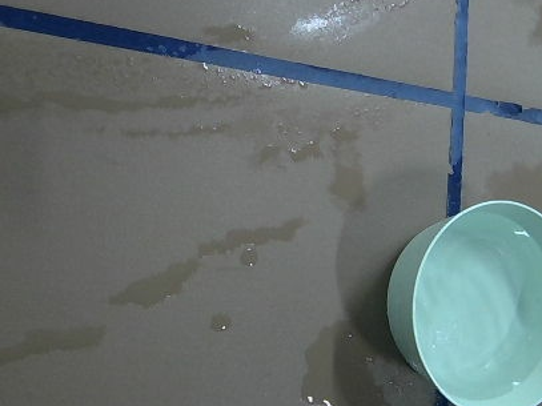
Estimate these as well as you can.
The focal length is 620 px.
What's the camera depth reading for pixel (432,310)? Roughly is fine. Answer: roughly 0.37 m
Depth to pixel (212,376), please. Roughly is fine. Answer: roughly 0.32 m
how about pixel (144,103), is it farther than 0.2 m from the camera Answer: yes
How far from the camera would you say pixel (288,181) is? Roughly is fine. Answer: roughly 0.34 m
